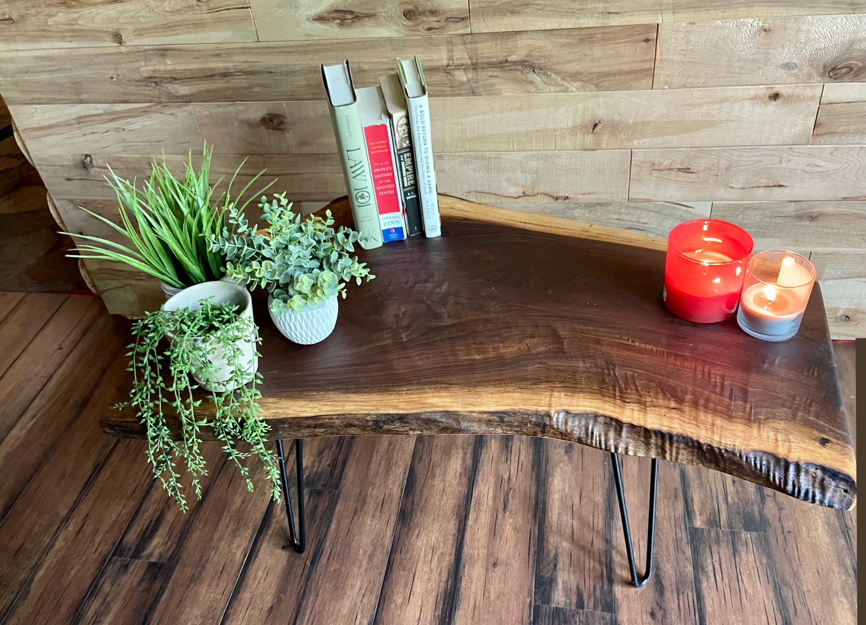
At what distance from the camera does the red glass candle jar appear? Close to 1.05 m.
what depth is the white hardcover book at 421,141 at 1.20 m or so.
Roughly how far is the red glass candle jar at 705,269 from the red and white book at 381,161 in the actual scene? The distance is about 0.43 m.
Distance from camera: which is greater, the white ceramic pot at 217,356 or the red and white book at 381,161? Probably the red and white book.
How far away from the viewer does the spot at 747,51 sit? 1.27 m from the camera.
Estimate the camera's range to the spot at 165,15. It's about 1.37 m away.
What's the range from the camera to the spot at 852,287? About 1.49 m.
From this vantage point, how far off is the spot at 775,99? Roughly 1.31 m.
